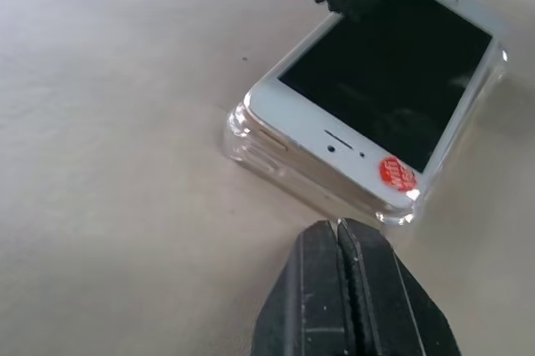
Rotate the picture 90 degrees clockwise: which edge, bottom or top, is the phone now closer to? -> Bottom
Which side edge, left or right, could the phone reach only after the longer sideways trip? -> Left
